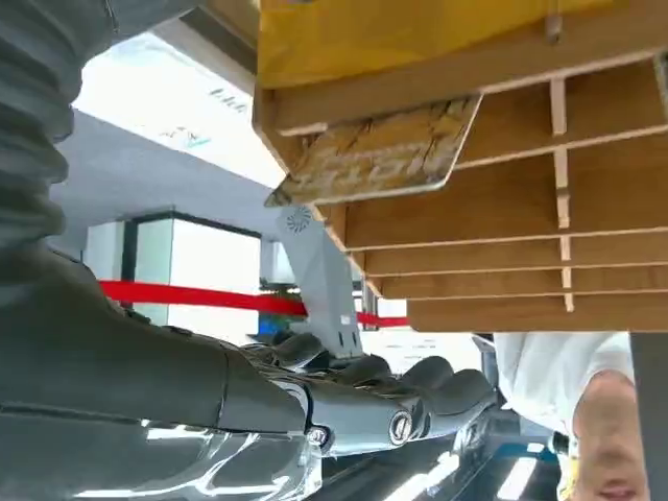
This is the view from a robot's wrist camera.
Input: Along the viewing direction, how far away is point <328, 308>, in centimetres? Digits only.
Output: 148.2
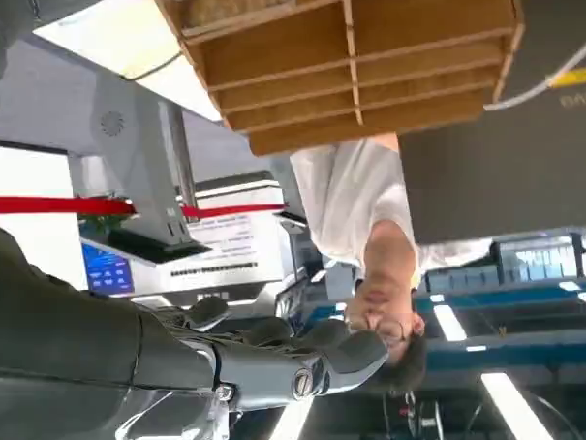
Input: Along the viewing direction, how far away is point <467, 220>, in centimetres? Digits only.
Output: 39.2
